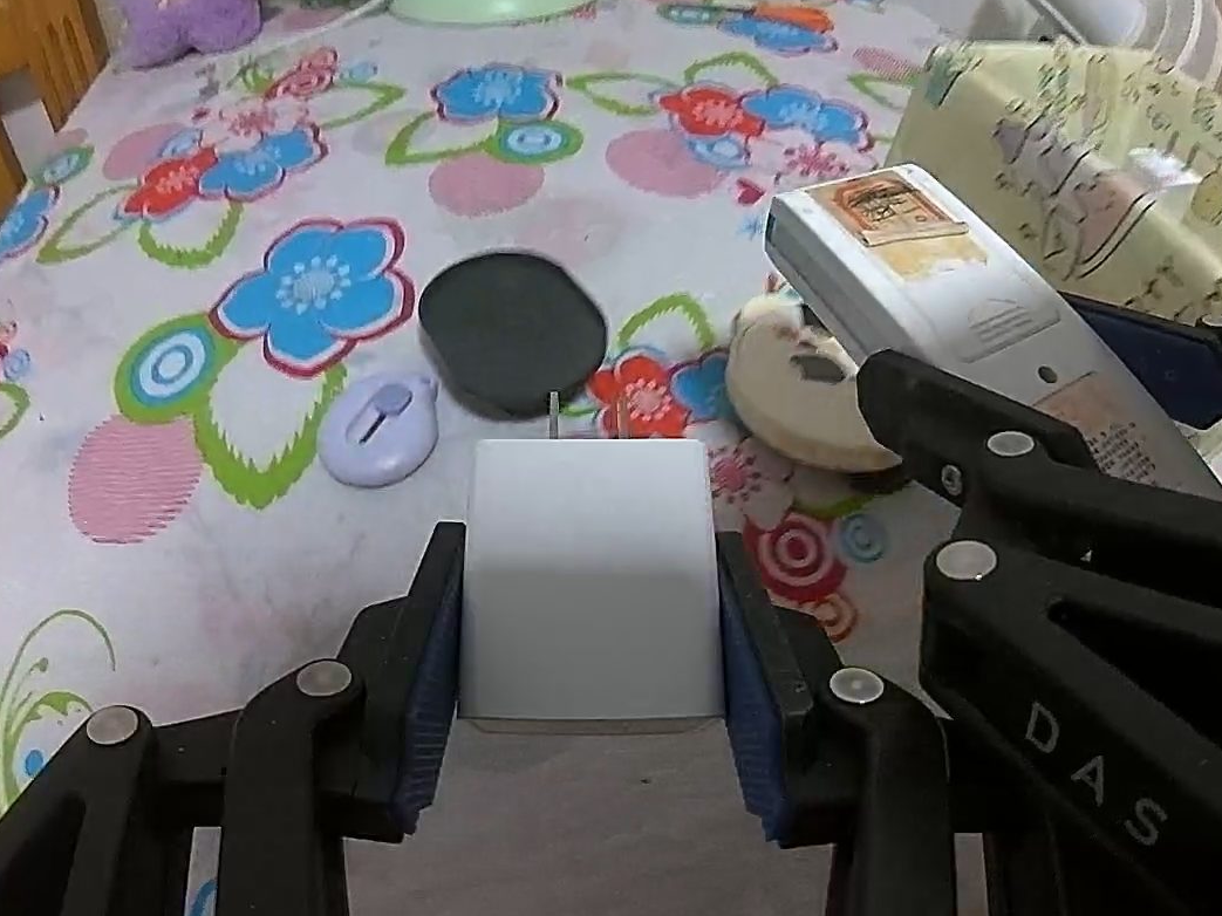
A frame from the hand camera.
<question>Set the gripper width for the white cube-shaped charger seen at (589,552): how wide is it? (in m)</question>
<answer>0.037</answer>
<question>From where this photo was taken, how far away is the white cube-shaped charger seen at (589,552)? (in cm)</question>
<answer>10.3</answer>
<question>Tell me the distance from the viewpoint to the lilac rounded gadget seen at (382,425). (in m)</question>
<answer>0.215</answer>
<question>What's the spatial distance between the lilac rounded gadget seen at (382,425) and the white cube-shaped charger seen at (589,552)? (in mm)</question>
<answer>129</answer>
